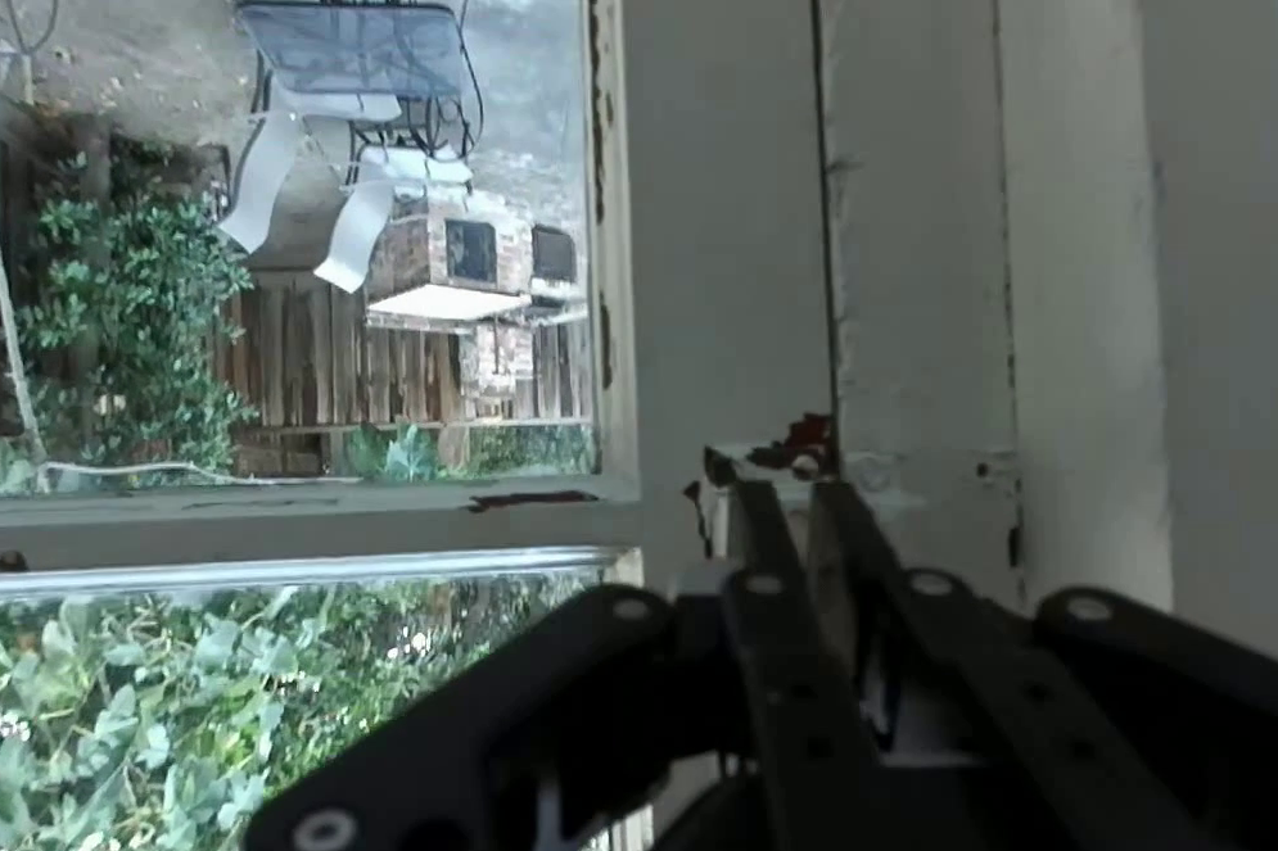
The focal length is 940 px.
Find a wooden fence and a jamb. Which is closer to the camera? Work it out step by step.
Wooden fence: at (356, 363), depth ≈ 489.1 cm
Jamb: at (921, 235), depth ≈ 22.5 cm
Depths: 22.5 < 489.1
Closer: jamb
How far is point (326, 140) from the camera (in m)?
4.69
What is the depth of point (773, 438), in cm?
21.8
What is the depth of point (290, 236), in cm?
486.1
